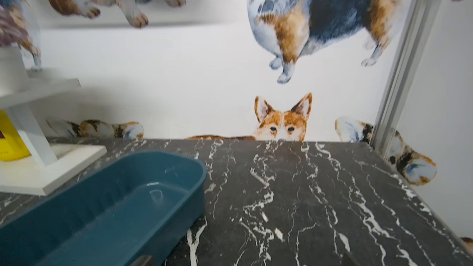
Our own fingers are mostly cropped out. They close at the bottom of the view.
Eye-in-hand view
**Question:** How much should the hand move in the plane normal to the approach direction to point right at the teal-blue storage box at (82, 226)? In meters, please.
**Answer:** left: 0.242; down: 0.129

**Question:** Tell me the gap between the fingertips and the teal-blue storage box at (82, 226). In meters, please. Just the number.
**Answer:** 0.310

